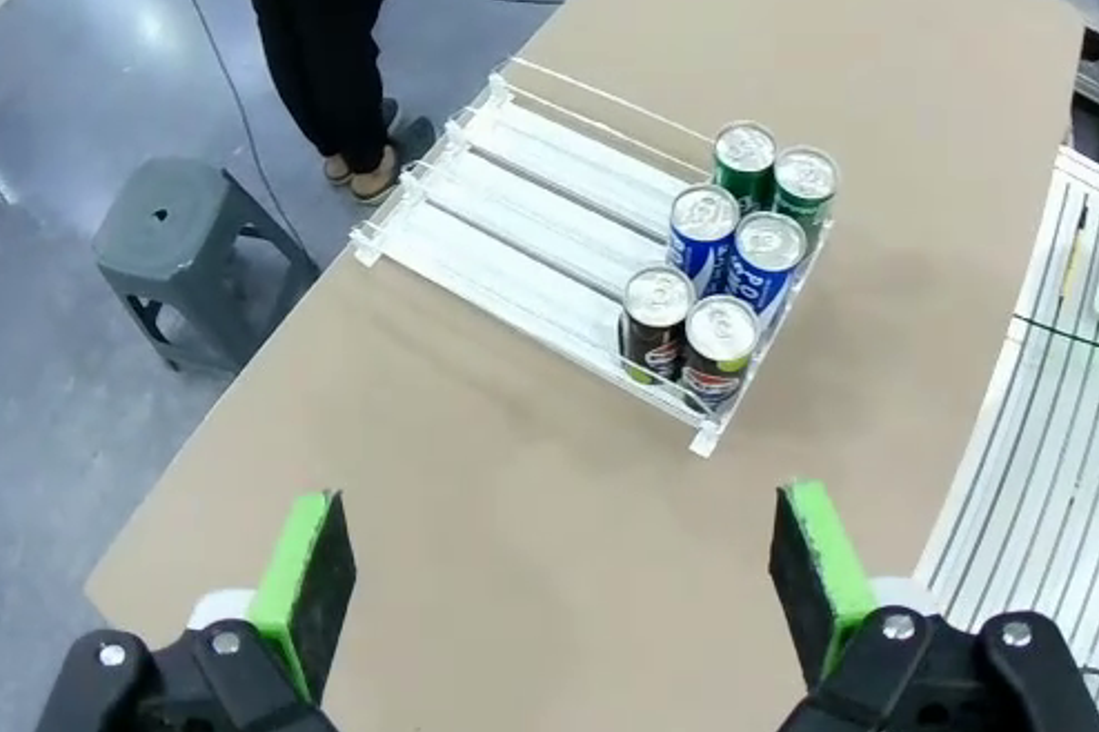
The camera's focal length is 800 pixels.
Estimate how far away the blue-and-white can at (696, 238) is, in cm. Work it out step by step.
Physical size ≈ 4.6 cm
Edges: (669, 233), (730, 246)
Size in pixels = √((730 - 669)² + (246 - 233)²) = 62 px
Depth = focal length · physical size / size in pixels = 800 · 4.6 / 62 = 59.4 cm
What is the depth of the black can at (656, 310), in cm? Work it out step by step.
Physical size ≈ 9.2 cm
Edges: (642, 382), (665, 266)
Size in pixels = √((665 - 642)² + (382 - 266)²) = 118 px
Depth = focal length · physical size / size in pixels = 800 · 9.2 / 118 = 62.4 cm
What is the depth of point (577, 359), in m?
0.681
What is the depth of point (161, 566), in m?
0.603
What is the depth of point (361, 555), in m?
0.607
